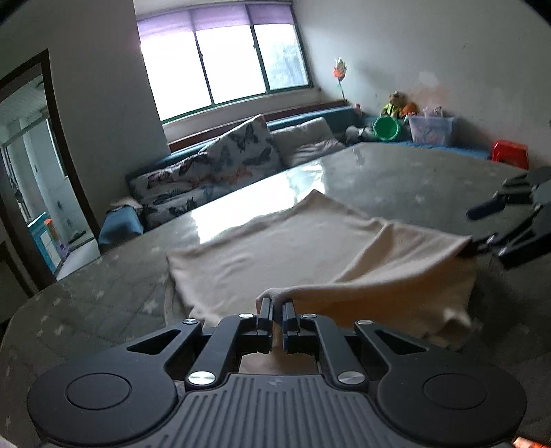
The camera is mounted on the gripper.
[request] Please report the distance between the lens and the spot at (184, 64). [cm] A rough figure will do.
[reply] 215 centimeters
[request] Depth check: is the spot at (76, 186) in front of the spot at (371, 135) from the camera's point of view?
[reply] yes
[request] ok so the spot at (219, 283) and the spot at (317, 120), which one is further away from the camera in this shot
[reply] the spot at (317, 120)
